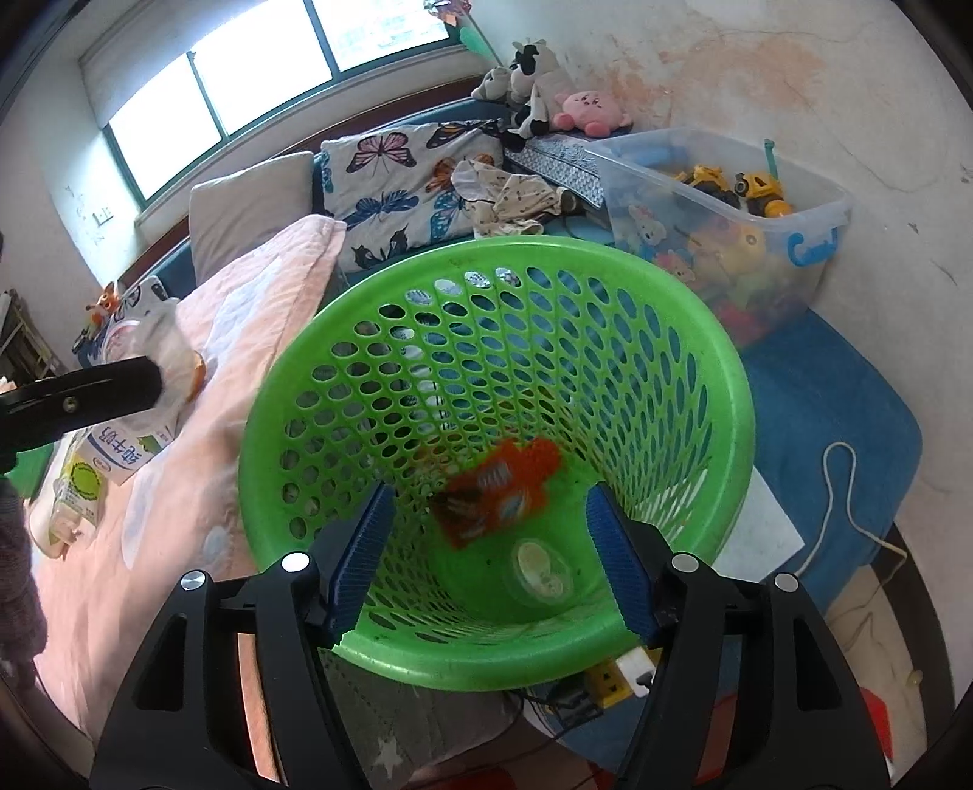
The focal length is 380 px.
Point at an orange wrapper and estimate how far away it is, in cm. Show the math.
Pixel: (496, 490)
Opposite edges: (443, 532), (558, 448)
Size in the image = √((558 − 443)² + (532 − 448)²) = 142 px
Physical size ≈ 14.2 cm
Distance = focal length × physical size / size in the image = 380 × 14.2 / 142 = 38.0 cm
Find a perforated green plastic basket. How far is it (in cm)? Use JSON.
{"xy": [700, 341], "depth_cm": 17.3}
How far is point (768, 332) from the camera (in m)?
0.484
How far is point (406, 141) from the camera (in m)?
0.946
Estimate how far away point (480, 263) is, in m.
0.266
